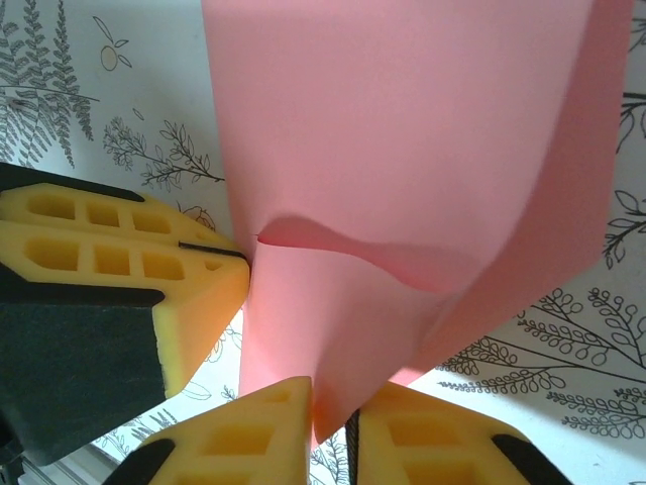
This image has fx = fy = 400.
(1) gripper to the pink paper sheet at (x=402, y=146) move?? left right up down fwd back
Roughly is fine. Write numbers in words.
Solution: right by seventeen millimetres, up by fifty-three millimetres and forward by twenty-three millimetres
